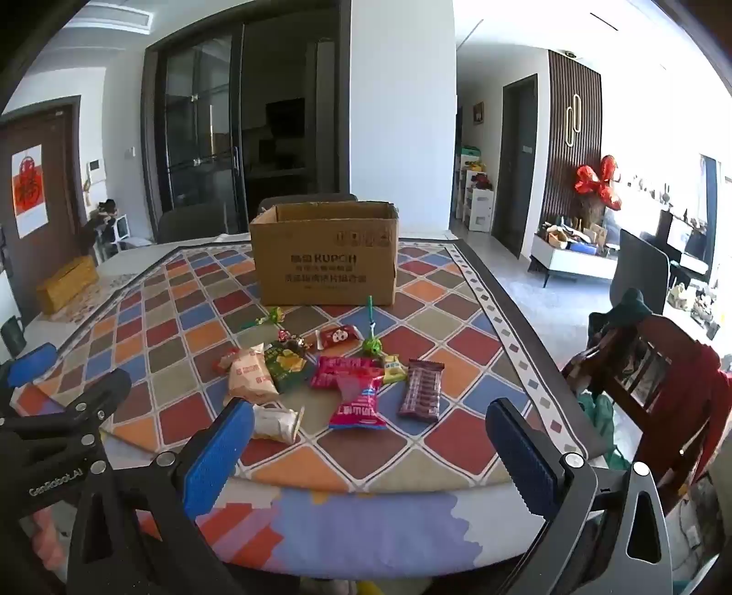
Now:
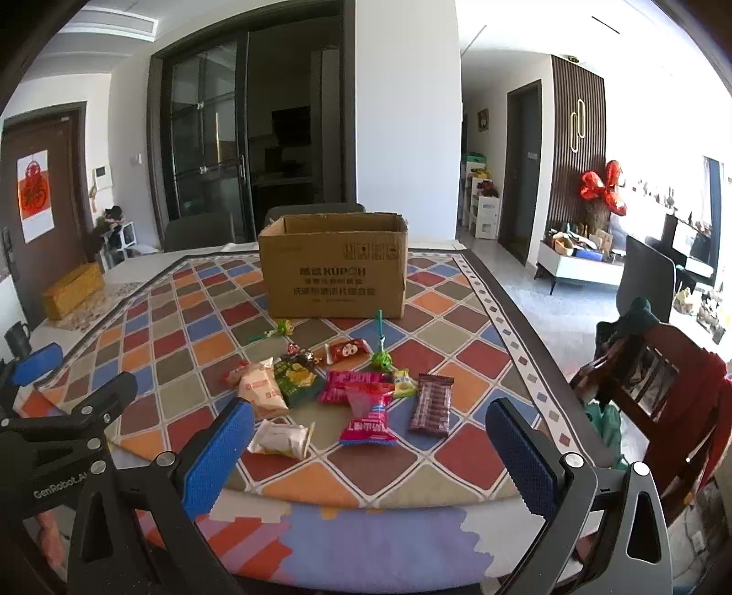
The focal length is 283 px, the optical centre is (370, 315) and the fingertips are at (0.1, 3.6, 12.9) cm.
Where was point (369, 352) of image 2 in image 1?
[360, 338]
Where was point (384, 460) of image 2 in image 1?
[373, 444]
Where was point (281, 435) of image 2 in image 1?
[271, 420]
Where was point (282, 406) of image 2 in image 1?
[272, 391]
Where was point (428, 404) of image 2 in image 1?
[418, 389]
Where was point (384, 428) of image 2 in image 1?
[374, 412]
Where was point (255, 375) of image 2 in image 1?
[246, 360]
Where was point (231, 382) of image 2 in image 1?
[222, 368]
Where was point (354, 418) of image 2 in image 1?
[343, 402]
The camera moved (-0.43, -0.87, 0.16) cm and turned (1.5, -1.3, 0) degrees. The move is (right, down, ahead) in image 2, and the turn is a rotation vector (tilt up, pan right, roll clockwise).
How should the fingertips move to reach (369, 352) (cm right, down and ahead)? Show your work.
Match in image 1: (360, 338)
Lens distortion: small
Without the rotation = (360, 338) rotated by (-1.5, 1.3, 0) degrees = (366, 345)
Disparity in y = 345 - 352 = -7 px, too small to triangulate
Depth by eye ~ 38.6 cm
Right of the camera = (x - centre x) * depth / focal length = (369 - 370) * 38.6 / 283 = -0.1 cm
Down from the camera = (y - centre y) * depth / focal length = (352 - 315) * 38.6 / 283 = 5.0 cm
From the fingertips = (right, down, depth) - fingertips = (-0.1, 5.0, 38.6) - (0.1, 3.6, 12.9) = (-0.2, 1.4, 25.7) cm
Between the fingers? no
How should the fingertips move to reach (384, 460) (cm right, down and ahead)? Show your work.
Match in image 1: (373, 444)
Lens distortion: small
Without the rotation = (373, 444) rotated by (-1.5, 1.3, 0) degrees = (380, 453)
Disparity in y = 453 - 460 = -7 px, too small to triangulate
Depth by eye ~ 24.7 cm
Right of the camera ~ 1.3 cm
Down from the camera ~ 13.9 cm
From the fingertips = (right, down, depth) - fingertips = (1.3, 13.9, 24.7) - (0.1, 3.6, 12.9) = (1.2, 10.3, 11.8) cm
Between the fingers? no
